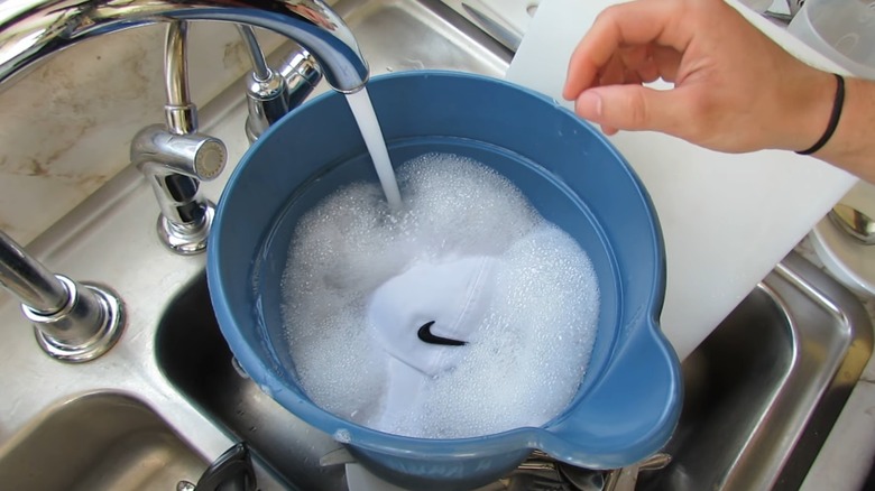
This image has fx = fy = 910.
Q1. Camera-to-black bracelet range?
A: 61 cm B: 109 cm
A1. A

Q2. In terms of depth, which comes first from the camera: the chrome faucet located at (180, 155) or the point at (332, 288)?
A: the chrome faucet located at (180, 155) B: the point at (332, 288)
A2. A

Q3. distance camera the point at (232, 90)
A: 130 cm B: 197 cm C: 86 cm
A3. C

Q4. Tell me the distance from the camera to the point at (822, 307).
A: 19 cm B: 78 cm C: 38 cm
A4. B

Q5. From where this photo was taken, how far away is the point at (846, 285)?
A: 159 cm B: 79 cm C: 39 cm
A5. B

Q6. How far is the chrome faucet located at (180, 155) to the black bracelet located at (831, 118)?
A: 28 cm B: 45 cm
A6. B

